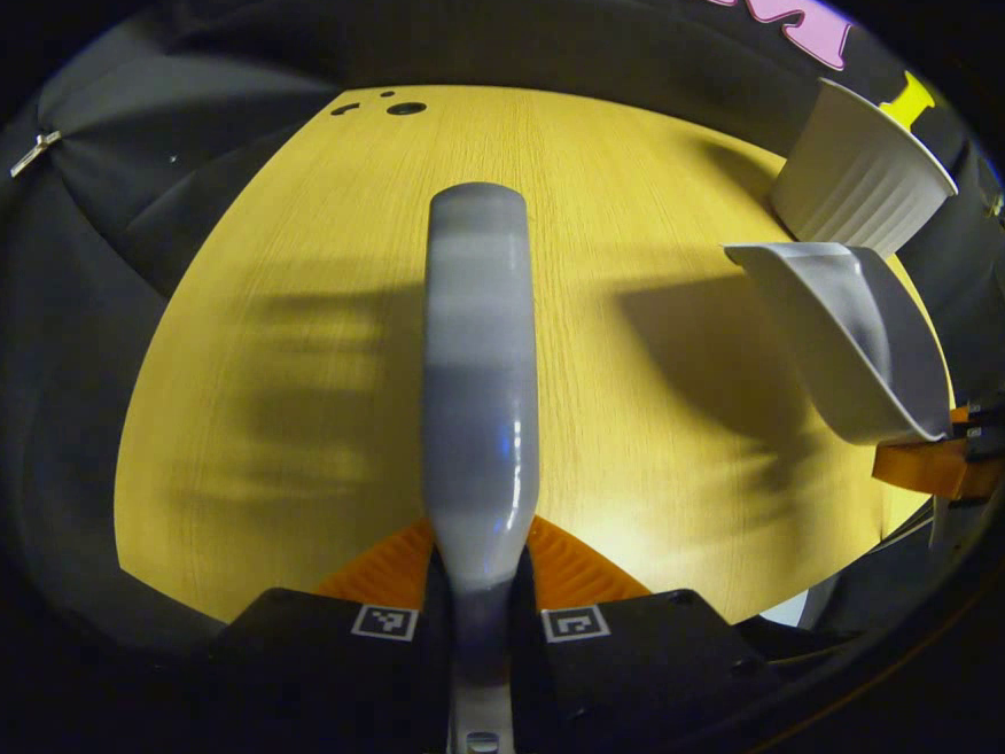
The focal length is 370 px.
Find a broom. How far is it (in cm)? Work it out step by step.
Pixel: (480, 366)
Edge pixels: (423, 469), (538, 469)
Size in pixels = 538 - 423 = 115 px
Physical size: about 3.3 cm
Distance = focal length * physical size / size in pixels = 370 * 3.3 / 115 = 10.6 cm
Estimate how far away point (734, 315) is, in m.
0.25
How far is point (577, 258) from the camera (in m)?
0.27
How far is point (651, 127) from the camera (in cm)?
41.1
